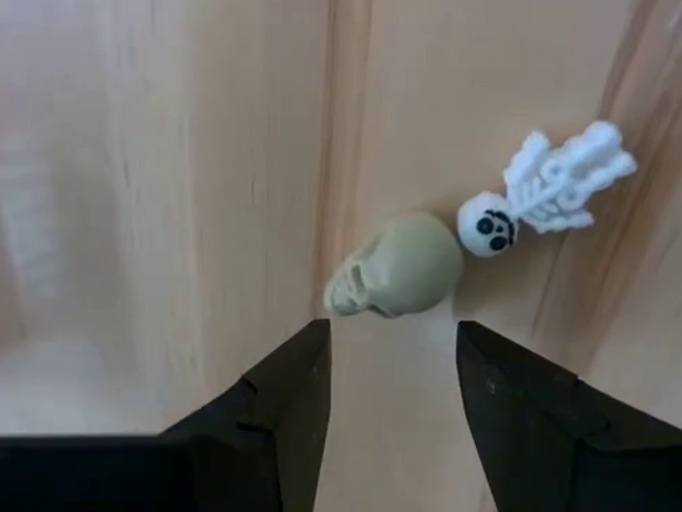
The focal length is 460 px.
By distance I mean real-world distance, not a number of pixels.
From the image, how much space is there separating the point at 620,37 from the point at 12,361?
190 mm

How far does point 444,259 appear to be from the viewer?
9.6 centimetres

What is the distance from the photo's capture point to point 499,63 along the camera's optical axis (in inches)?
3.56

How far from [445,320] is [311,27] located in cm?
7.5

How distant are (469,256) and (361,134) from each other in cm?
3.8

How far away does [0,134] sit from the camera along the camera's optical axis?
0.117 m

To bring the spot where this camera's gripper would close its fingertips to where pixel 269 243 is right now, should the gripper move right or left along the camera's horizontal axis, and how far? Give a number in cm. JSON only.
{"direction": "left", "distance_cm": 3.1}

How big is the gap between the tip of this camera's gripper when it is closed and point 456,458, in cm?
5.4

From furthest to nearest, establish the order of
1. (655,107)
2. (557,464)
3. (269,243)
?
(269,243) > (655,107) > (557,464)

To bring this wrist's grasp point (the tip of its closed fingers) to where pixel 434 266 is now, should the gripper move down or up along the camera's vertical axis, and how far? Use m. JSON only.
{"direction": "up", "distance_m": 0.018}

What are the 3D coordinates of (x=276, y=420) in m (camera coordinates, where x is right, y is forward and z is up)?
(-0.009, 0.062, -0.022)

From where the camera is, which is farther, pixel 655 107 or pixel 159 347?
pixel 159 347

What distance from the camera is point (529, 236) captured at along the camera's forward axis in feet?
0.341

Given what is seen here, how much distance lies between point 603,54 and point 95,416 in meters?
0.177

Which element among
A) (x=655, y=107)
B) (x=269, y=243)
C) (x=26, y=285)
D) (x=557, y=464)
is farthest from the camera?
(x=26, y=285)

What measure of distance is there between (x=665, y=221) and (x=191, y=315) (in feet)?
0.395

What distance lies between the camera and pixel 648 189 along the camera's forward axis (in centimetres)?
9.5

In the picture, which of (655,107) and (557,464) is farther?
(655,107)

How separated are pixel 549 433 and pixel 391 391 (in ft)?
0.225

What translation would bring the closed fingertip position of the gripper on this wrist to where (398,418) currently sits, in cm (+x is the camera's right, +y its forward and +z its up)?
(0.4, 2.5, -2.8)

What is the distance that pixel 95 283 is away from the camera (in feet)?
0.433

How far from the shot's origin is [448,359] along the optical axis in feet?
0.401

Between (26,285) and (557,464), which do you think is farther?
(26,285)

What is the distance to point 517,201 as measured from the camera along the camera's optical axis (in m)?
0.093

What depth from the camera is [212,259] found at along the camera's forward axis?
12.2 centimetres

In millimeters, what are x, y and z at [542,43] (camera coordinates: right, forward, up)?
(39, 88, 41)

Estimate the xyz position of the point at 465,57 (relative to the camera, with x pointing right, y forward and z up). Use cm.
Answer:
(2.5, 9.1, 4.0)
